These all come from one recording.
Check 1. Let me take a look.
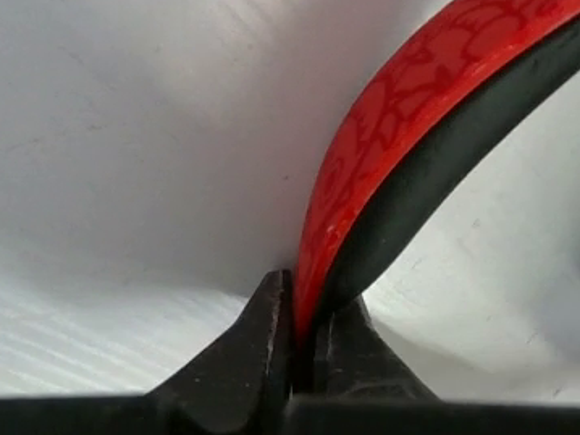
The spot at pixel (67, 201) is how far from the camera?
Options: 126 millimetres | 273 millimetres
126 millimetres

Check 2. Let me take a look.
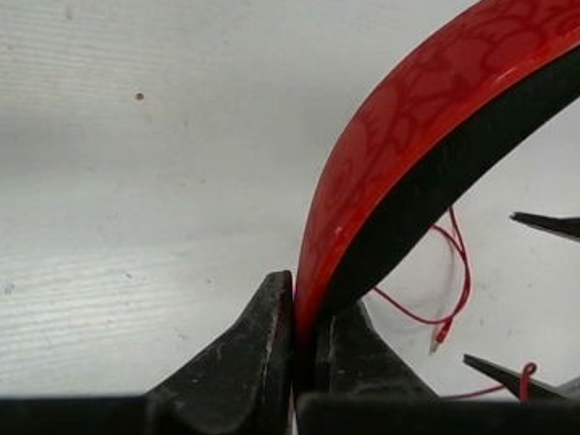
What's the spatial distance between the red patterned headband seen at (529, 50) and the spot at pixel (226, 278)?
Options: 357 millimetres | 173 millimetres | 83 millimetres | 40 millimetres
357 millimetres

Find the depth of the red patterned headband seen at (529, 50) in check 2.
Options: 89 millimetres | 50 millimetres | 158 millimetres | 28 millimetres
89 millimetres

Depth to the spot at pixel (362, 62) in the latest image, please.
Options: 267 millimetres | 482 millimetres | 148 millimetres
482 millimetres

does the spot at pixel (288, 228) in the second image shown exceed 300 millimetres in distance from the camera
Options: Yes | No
Yes

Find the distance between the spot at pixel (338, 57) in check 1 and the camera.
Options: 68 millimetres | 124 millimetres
124 millimetres

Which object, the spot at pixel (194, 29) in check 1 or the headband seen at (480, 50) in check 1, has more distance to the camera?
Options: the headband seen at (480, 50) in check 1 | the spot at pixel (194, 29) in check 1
the spot at pixel (194, 29) in check 1

